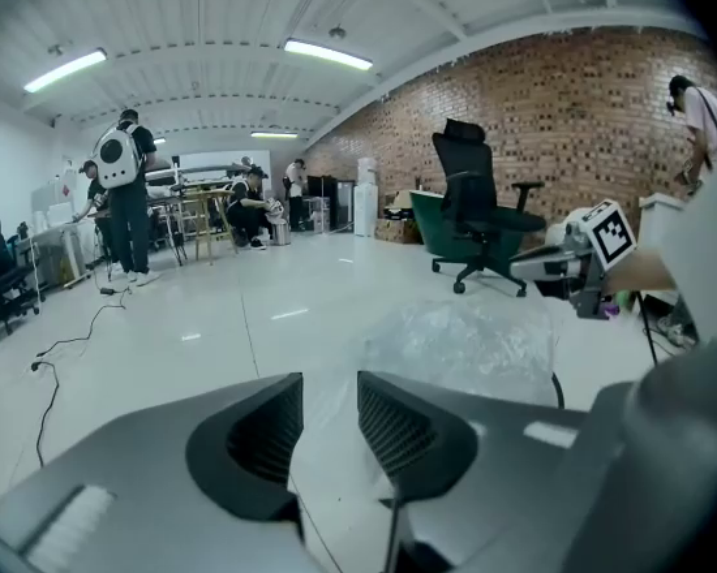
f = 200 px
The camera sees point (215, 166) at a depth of 3.73 m.
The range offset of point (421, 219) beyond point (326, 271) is 0.59 m.
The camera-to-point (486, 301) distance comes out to 0.96 m.
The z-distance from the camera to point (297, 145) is 4.90 m.
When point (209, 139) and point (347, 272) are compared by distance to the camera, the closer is point (347, 272).
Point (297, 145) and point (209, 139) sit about 2.52 m from each other.
